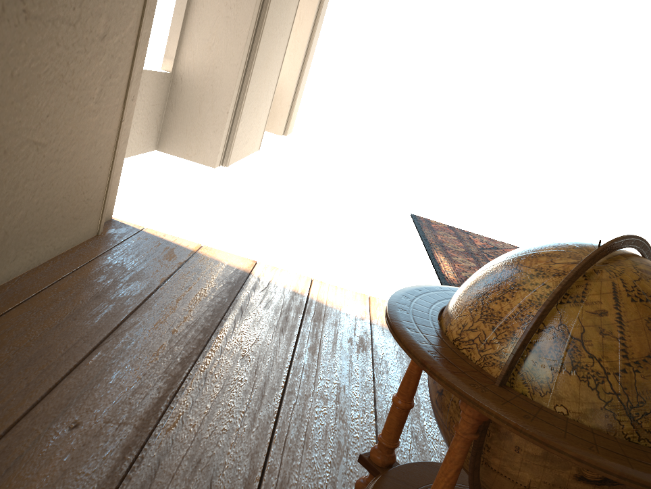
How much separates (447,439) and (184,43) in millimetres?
7863

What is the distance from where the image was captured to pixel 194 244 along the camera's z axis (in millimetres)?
5201

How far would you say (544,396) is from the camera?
5.14ft

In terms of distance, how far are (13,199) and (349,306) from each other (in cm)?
259

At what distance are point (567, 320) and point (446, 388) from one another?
379 mm

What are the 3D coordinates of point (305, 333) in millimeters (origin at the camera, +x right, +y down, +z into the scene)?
(-136, 608, 4074)

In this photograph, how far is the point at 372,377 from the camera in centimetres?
373

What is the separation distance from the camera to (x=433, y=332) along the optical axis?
185 cm

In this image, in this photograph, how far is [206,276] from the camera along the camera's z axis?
4552 millimetres

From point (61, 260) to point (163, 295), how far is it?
73cm

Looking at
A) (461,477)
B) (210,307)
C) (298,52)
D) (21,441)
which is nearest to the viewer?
(21,441)

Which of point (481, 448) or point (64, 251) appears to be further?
point (64, 251)

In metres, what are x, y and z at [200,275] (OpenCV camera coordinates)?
(-0.94, 0.24, 4.53)

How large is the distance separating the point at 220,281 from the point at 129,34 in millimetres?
1856

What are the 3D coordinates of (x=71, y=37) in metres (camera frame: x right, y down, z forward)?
(-1.43, -1.17, 3.42)

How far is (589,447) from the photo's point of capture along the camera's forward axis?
1.40 meters

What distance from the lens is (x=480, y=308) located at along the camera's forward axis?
5.84ft

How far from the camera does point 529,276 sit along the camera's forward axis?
5.73 feet

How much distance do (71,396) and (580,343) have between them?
6.99 ft

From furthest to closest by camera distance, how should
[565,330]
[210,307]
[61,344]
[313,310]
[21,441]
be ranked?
[313,310] > [210,307] > [61,344] > [21,441] > [565,330]

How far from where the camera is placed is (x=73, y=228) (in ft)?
13.8

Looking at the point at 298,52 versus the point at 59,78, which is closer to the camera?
the point at 59,78

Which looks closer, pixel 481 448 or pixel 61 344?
pixel 481 448
